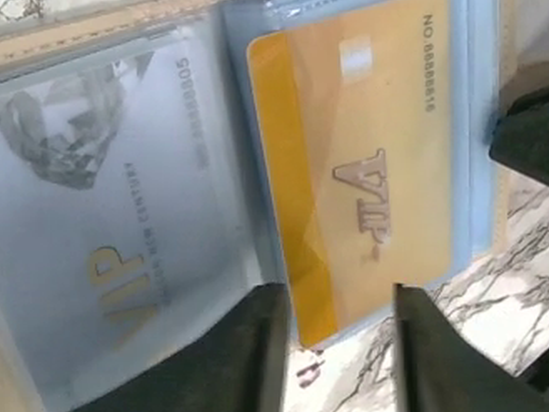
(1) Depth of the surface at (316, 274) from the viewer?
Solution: The camera is 165 millimetres from the surface at (316, 274).
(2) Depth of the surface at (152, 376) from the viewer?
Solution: The camera is 95 millimetres from the surface at (152, 376).
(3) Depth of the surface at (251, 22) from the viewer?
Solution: The camera is 135 millimetres from the surface at (251, 22).
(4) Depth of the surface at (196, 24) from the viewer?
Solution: The camera is 140 millimetres from the surface at (196, 24).
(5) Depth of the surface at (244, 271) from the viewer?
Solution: The camera is 163 millimetres from the surface at (244, 271).
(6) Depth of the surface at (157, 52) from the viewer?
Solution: The camera is 138 millimetres from the surface at (157, 52).
